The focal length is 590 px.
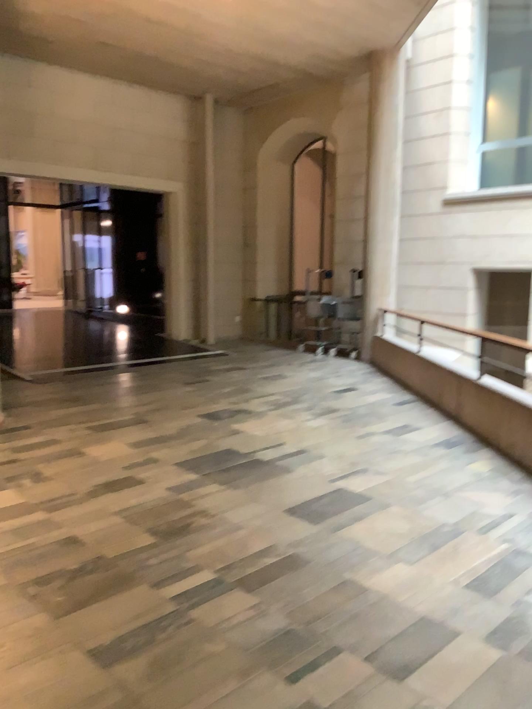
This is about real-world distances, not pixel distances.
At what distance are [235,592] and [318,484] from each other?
1487 millimetres

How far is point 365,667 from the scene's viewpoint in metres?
2.27

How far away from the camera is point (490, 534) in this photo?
3.41 metres

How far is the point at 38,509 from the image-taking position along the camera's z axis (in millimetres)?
3695

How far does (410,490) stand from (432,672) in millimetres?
1896

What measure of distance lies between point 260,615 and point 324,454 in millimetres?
2254

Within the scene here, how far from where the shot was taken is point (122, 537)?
11.0 feet

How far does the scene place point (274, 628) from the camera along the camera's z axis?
8.23 feet

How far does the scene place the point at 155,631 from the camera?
8.14ft

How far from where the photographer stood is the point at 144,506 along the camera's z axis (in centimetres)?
375

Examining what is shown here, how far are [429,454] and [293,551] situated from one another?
2.02 meters

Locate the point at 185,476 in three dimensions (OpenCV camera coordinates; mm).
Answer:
(-590, 899, 4281)

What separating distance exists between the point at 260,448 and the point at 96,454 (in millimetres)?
1314

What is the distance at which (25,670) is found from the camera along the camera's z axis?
2254 mm

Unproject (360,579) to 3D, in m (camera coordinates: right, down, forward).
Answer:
(0.46, 1.12, 2.92)

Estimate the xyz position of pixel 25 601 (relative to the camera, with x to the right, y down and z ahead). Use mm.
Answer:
(-1106, 1136, 2699)

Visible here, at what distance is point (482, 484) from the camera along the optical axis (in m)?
4.20
